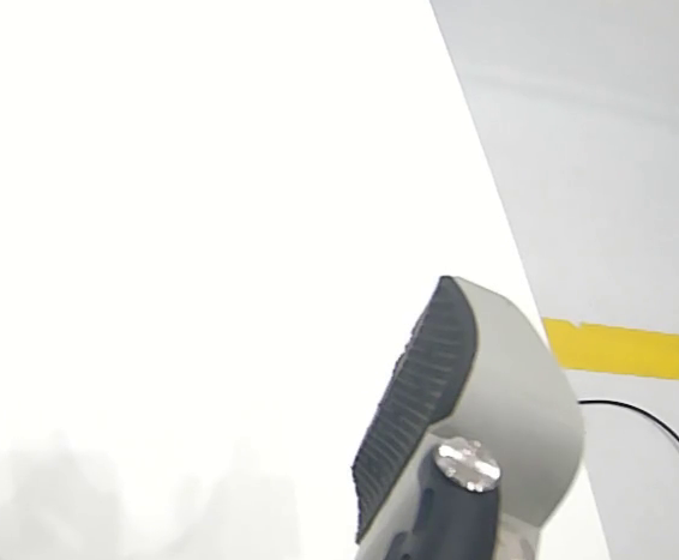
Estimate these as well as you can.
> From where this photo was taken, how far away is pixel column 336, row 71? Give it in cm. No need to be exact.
32 centimetres
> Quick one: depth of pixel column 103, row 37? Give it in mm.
269 millimetres
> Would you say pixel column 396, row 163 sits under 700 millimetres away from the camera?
yes
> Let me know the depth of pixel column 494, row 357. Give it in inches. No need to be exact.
4 inches
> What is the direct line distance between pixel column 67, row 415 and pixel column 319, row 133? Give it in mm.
179 millimetres
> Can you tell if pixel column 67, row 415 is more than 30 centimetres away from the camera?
no
